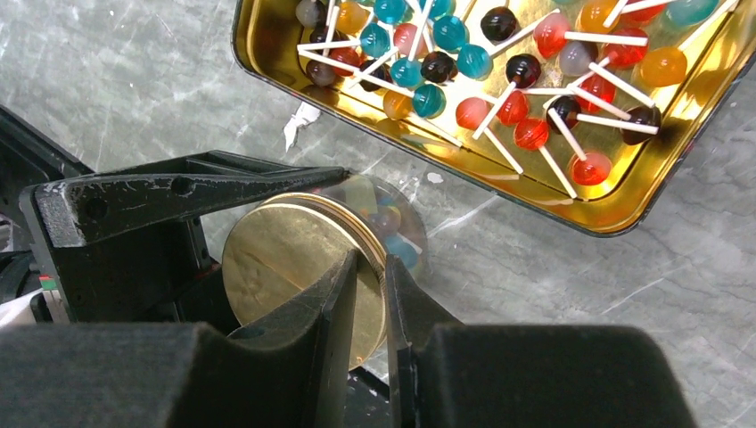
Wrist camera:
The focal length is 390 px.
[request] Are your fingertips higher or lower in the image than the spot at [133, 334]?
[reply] higher
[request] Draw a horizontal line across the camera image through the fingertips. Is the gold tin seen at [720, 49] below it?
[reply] no
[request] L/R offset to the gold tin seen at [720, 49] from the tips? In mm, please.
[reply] 121 mm to the right
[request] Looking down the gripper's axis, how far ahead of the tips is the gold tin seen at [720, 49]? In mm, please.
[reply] around 46 mm
